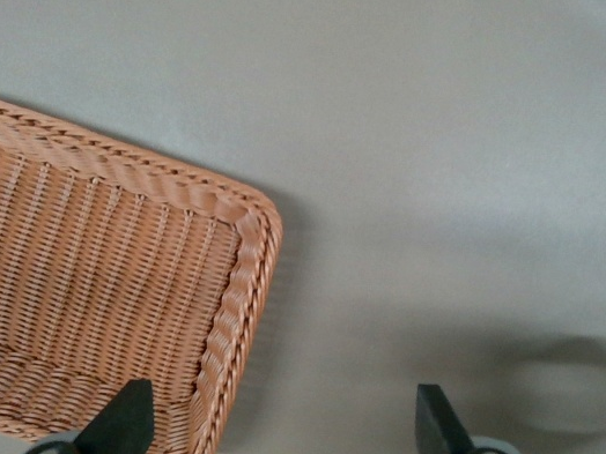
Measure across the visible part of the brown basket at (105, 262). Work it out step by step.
True size ≈ 24.3 cm
Opposite edges: (22, 438), (119, 142)
Size in pixels = √((119 − 22)² + (438 − 142)²) = 311 px
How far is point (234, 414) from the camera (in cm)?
41.1
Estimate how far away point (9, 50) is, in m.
0.379
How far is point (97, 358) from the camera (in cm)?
40.2
